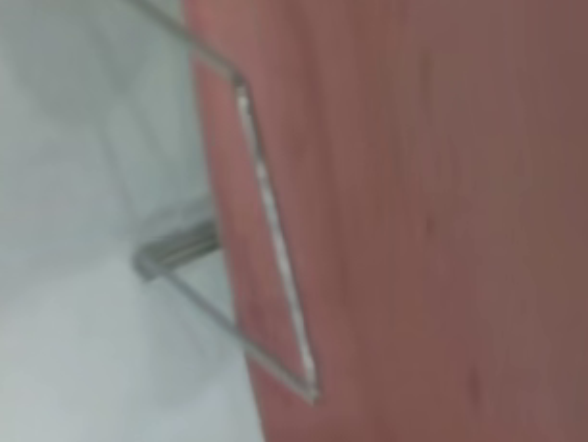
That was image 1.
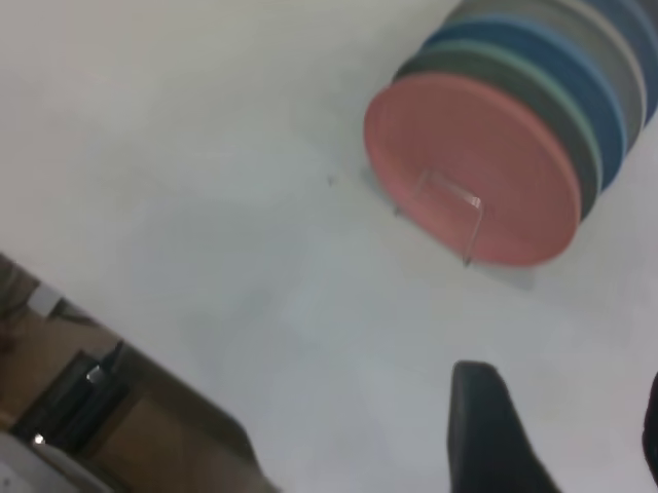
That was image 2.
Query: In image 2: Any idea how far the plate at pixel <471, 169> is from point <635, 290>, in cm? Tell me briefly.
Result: My estimate is 21 cm.
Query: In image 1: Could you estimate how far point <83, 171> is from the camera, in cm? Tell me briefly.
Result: About 28 cm from the camera.
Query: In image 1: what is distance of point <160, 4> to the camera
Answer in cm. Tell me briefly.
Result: I'd estimate 28 cm.
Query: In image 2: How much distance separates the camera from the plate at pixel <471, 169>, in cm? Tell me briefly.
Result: About 51 cm.
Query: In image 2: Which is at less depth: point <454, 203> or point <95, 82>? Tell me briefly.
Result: Closer: point <454, 203>
